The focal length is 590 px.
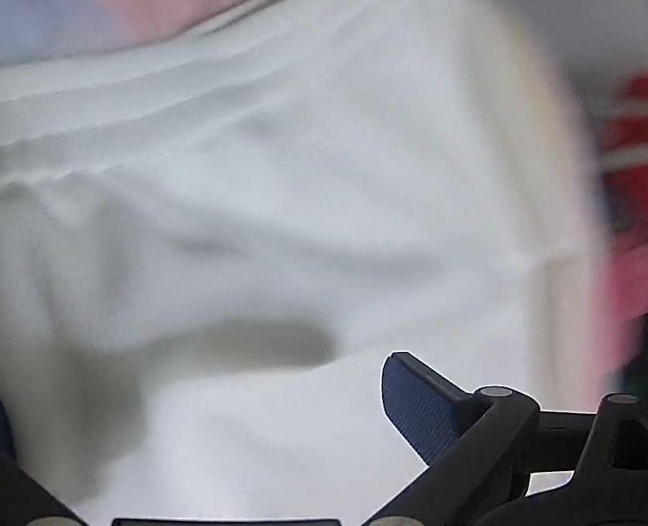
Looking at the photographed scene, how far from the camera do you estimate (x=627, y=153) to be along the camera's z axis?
136.5 centimetres

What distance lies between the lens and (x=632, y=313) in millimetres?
1469

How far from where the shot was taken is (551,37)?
1.71 metres

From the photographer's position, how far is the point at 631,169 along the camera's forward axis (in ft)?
4.52

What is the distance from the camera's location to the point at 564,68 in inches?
67.89
